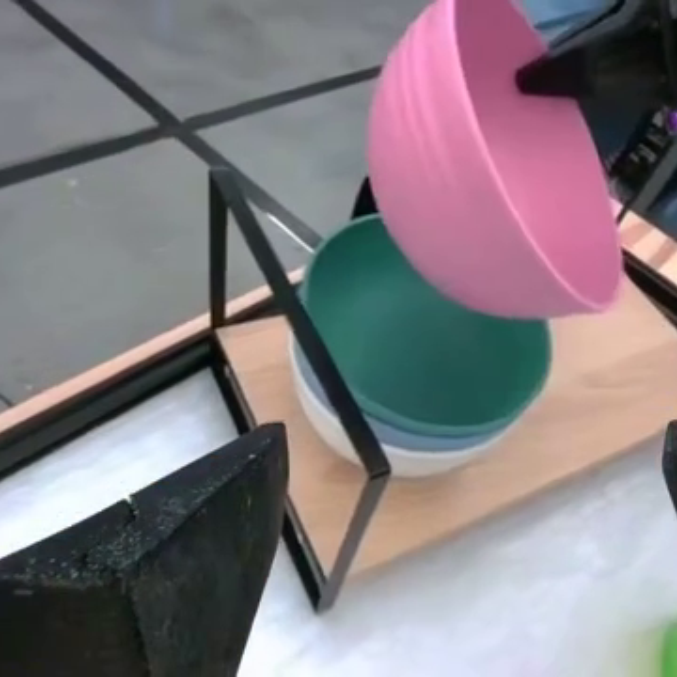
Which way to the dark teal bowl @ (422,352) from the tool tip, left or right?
left
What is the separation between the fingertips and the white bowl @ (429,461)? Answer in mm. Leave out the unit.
222
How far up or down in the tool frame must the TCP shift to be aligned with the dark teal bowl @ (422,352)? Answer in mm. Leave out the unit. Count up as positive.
-74
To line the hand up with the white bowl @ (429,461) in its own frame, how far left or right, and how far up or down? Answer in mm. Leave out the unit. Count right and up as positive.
-7, -116
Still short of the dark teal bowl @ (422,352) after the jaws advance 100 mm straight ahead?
Yes.
